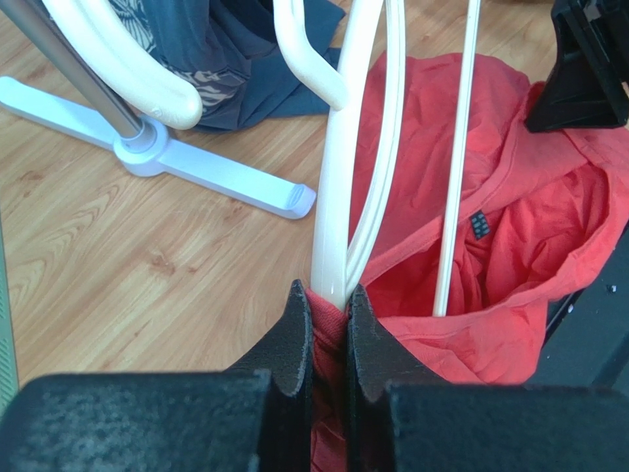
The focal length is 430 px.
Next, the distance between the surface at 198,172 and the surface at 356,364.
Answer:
36.8 centimetres
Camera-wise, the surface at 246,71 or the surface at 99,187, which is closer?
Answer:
The surface at 246,71
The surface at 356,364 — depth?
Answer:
8.0 centimetres
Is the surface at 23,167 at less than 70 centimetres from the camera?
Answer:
Yes
